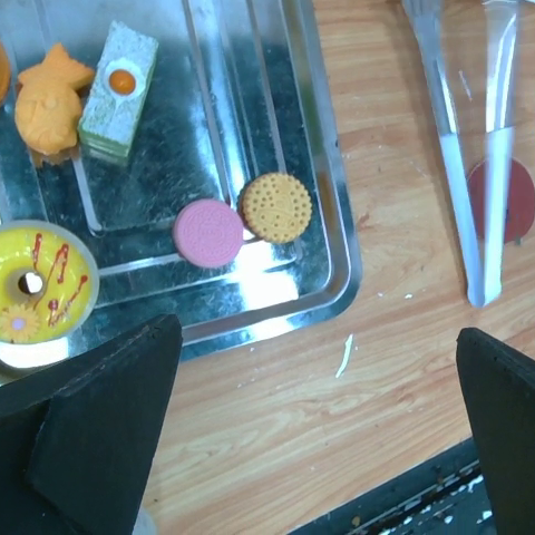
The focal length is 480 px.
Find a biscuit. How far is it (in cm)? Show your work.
Position in the image: (276, 197)
Endpoints: (242, 207), (311, 207)
Size in pixels = 311 - 242 = 69 px
Real size ≈ 4.9 cm
Depth = focal length * real size / size in pixels = 480 * 4.9 / 69 = 34.1 cm
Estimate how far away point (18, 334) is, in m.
0.25
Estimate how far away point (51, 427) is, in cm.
7.9
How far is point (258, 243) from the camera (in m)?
0.34
